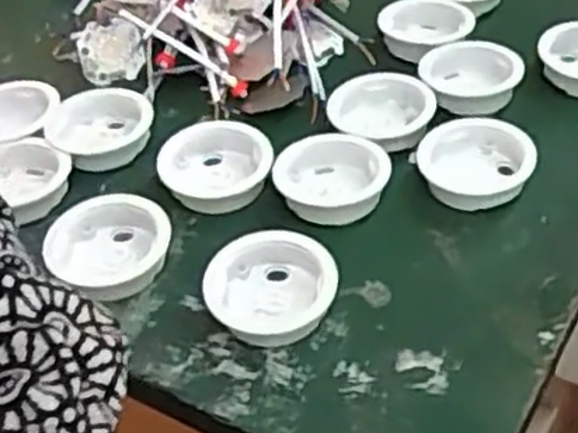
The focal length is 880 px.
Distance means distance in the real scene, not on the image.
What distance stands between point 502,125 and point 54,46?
38.5cm

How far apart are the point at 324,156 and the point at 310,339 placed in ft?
0.50

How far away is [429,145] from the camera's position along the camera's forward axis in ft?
1.95

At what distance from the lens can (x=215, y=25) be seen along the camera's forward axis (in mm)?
682

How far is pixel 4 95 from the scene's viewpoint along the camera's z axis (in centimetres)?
67.8

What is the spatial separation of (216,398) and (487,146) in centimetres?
25.8

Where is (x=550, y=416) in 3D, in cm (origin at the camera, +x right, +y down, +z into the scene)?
(34.2, 26.3, 113.8)

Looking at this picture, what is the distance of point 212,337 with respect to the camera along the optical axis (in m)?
0.50

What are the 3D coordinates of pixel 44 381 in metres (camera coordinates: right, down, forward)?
(-0.087, 0.059, 0.315)

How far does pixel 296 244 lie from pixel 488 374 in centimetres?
13.4

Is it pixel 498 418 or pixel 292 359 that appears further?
pixel 292 359

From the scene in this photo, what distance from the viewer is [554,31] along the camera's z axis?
672mm

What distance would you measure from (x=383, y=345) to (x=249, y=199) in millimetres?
141

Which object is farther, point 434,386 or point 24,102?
point 24,102

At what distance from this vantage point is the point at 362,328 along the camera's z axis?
49.5 centimetres

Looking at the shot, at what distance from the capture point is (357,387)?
464 millimetres

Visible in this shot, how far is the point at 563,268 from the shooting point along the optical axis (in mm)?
511

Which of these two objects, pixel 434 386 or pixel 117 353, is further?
pixel 434 386

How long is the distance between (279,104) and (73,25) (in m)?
0.22

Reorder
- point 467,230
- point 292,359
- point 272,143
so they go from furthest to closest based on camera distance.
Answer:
point 272,143 → point 467,230 → point 292,359

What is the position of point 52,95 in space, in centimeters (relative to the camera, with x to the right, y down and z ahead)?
(-17.5, -8.9, 65.7)

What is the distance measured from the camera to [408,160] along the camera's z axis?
0.61 metres

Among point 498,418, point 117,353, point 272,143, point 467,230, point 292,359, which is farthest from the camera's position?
point 272,143
